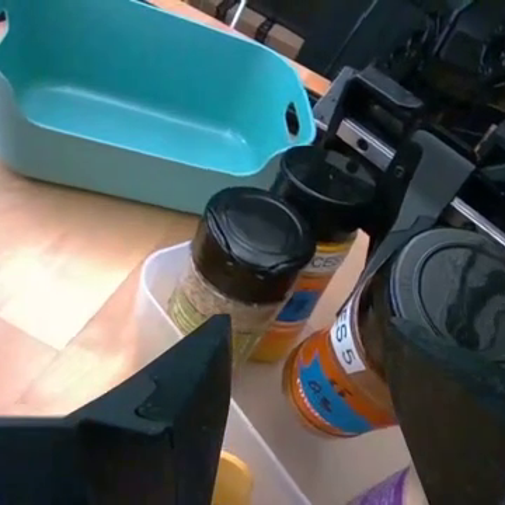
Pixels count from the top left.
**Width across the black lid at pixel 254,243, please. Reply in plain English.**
roughly 4.1 centimeters

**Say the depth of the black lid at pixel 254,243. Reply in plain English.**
16.1 centimeters.

